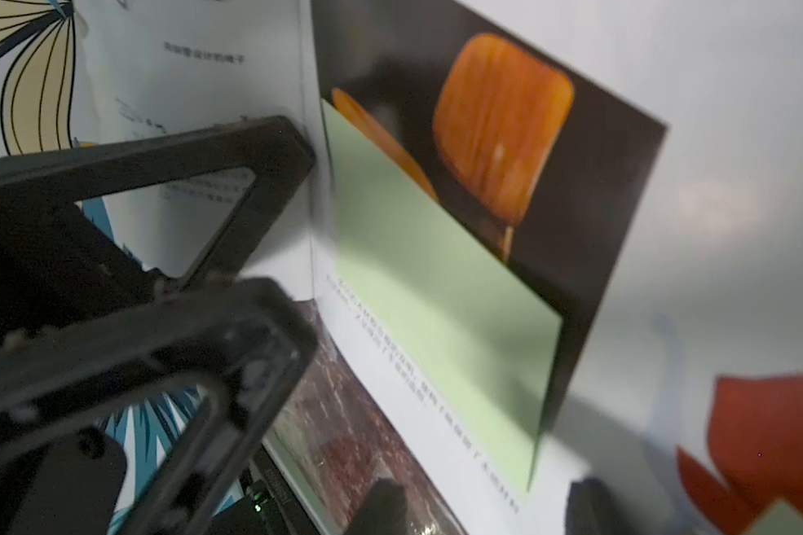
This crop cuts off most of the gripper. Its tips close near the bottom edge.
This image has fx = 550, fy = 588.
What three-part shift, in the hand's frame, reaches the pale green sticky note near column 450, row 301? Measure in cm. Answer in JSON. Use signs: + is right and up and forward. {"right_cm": -0.8, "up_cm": 2.1, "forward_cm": 2.7}
